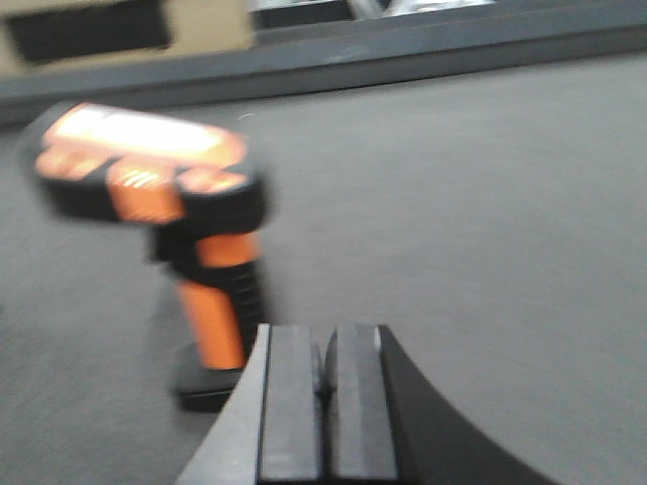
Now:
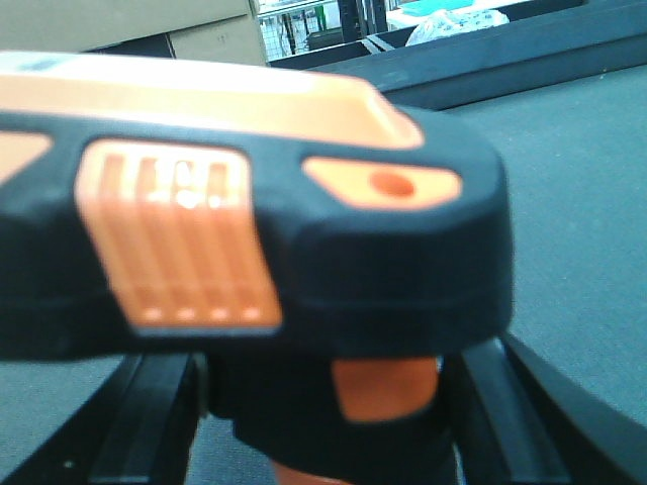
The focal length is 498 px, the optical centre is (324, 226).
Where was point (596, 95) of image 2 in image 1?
[514, 85]
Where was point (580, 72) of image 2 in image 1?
[513, 62]
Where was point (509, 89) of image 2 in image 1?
[451, 71]
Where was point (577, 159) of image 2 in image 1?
[469, 137]
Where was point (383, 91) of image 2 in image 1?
[345, 63]
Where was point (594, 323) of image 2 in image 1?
[416, 247]
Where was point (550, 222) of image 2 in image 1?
[424, 183]
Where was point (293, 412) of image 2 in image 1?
[170, 231]
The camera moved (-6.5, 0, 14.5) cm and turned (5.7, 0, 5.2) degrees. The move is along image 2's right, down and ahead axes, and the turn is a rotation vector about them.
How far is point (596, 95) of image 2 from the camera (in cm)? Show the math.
In image 1: (514, 85)
Lens distortion: small
Without the rotation = (514, 85) rotated by (-5.7, 0, -5.2) degrees = (498, 121)
Shift in x = 498 - 596 = -98 px
Pixels from centre = 498 - 324 = 174 px
Depth = (focal length × move right - pixels from centre × move ahead) / shift = (498 × (-6.5) - 174 × 14.5) / (-98) = (-3237 - 2523) / (-98) = -5760 / (-98) = 58.8 cm
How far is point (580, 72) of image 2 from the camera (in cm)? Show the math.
In image 1: (513, 62)
Lens distortion: small
Without the rotation = (513, 62) rotated by (-5.7, 0, -5.2) degrees = (495, 99)
Shift in x = 495 - 580 = -85 px
Pixels from centre = 495 - 324 = 171 px
Depth = (focal length × move right - pixels from centre × move ahead) / shift = (498 × (-6.5) - 171 × 14.5) / (-85) = (-3237 - 2479.5) / (-85) = -5716.5 / (-85) = 67.3 cm
